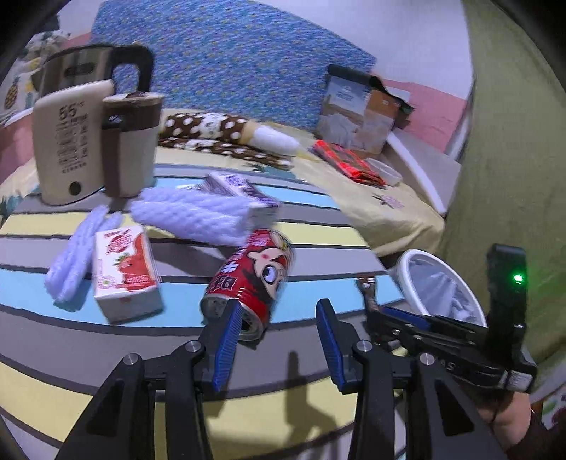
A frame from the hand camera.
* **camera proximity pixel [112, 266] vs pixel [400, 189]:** Pixel [112, 266].
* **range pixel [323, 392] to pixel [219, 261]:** 15.3 cm.
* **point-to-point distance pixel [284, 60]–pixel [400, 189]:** 107.2 cm.
